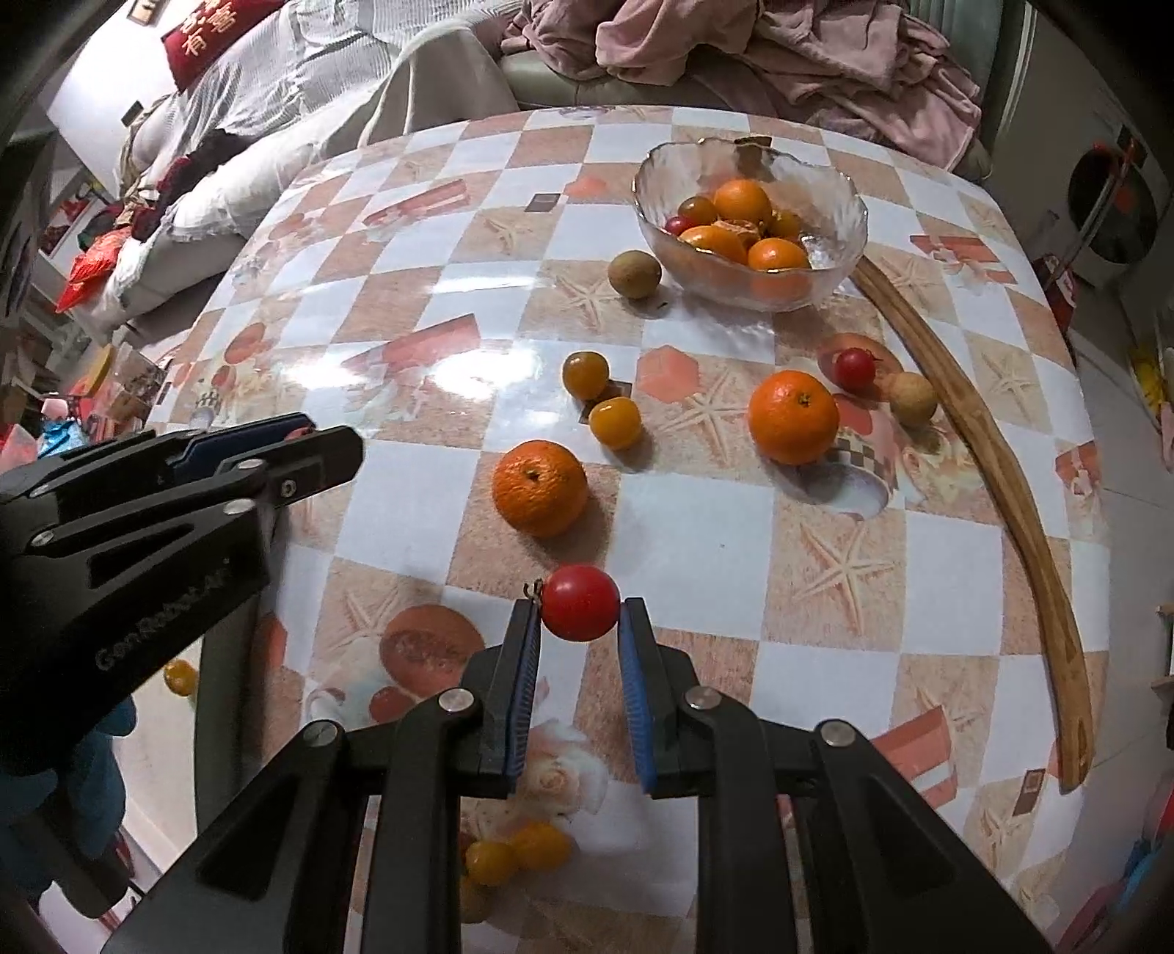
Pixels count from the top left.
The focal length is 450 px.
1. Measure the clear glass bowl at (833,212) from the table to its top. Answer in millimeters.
46 mm
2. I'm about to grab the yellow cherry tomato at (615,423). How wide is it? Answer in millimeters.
21 mm
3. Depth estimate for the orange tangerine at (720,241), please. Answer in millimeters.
183 mm
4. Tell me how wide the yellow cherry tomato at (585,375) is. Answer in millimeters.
20 mm
